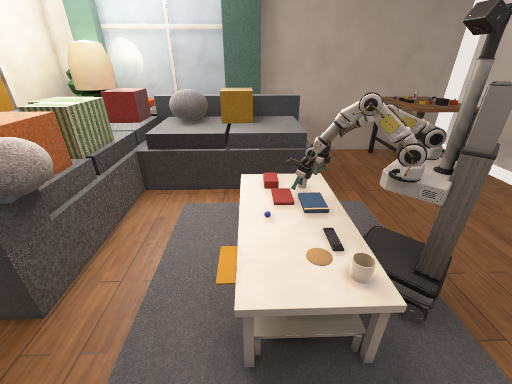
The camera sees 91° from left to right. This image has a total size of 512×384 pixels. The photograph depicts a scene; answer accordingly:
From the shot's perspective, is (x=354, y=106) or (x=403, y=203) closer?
(x=354, y=106)

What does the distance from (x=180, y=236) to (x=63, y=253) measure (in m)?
0.729

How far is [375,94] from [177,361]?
143.6cm

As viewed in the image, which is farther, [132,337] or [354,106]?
[132,337]

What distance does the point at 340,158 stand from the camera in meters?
3.624

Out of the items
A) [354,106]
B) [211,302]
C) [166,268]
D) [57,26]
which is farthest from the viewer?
[57,26]

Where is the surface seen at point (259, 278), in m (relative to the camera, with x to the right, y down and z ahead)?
(0.015, 0.359, 1.049)

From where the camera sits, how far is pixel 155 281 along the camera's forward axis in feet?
5.166

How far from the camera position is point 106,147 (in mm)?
2113

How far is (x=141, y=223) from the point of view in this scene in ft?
7.136

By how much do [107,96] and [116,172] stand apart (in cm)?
121.3

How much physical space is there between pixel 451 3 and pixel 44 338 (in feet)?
16.559

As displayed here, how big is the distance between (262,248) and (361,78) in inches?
129.64

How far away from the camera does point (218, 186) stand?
2735 mm

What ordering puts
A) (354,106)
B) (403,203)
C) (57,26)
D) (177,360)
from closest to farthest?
1. (354,106)
2. (177,360)
3. (403,203)
4. (57,26)

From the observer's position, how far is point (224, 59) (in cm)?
322.0

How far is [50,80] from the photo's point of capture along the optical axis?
3162 mm

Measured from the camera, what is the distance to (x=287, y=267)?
1.105 metres

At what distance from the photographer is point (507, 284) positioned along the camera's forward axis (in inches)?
62.24

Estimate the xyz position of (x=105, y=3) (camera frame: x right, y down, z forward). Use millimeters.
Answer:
(-1805, -2261, 3029)

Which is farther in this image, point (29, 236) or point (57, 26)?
point (57, 26)

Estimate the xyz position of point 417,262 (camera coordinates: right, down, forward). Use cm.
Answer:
(87.3, 38.1, 136.4)

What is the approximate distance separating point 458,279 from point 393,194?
1169 mm
